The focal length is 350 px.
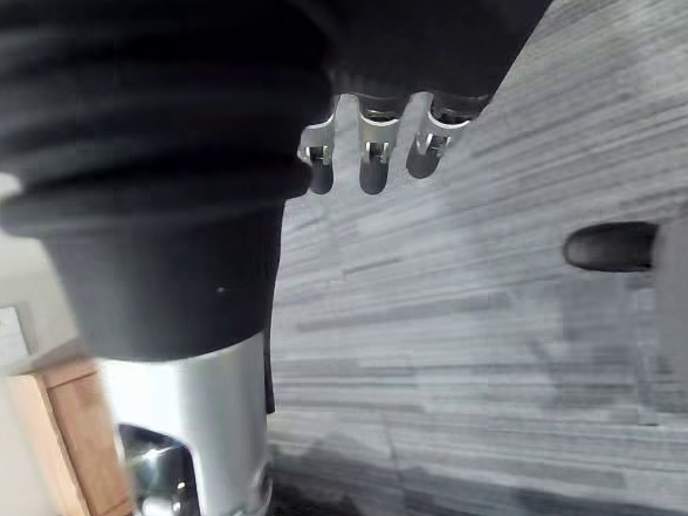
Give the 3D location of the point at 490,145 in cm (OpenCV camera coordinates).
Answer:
(22.8, -17.4, 57.2)

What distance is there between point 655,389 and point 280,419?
0.796 metres

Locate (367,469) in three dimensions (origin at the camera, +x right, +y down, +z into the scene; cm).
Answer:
(5.5, 48.6, 79.1)

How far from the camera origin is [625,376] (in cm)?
50.7

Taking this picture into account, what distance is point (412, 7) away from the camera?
0.068 meters

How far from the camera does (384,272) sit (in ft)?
2.305

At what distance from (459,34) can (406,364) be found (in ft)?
2.234

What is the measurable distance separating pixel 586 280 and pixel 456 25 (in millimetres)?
557

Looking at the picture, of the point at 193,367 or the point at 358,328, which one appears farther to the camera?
the point at 358,328

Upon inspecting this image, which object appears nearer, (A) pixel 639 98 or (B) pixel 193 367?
(B) pixel 193 367

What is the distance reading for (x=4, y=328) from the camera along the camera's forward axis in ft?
3.486

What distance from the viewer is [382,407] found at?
2.455 ft

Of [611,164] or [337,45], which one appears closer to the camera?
[337,45]

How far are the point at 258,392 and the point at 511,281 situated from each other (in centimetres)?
58.3

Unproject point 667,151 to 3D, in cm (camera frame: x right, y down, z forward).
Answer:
(40.4, -13.3, 46.2)

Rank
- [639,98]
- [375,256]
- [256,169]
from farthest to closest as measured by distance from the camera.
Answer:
[375,256] → [639,98] → [256,169]

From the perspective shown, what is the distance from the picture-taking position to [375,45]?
7.4 centimetres

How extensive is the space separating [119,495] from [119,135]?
1.215 metres

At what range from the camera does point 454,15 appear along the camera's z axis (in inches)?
2.89

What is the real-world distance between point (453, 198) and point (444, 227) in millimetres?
51

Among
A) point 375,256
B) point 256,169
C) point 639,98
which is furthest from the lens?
point 375,256

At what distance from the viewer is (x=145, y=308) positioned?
0.052 metres

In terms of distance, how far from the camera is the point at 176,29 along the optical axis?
0.041 meters
